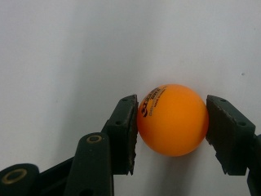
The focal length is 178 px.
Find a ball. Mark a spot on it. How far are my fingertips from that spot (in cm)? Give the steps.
Where the fingertips would meet: at (171, 109), depth ≈ 11.4 cm
Ball: at (172, 119), depth ≈ 7.5 cm
Ahead = object depth - fingertip depth = 7.5 - 11.4 = -3.9 cm
Right of the fingertips ≈ -0.3 cm
Down from the fingertips ≈ 0.2 cm
Straight-line distance = √(ahead² + right² + down²) = √((-3.9)² + (-0.3)² + 0.2²) = 3.9 cm
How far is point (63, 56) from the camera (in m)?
0.140
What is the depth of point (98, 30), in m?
0.136
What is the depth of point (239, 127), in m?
0.067
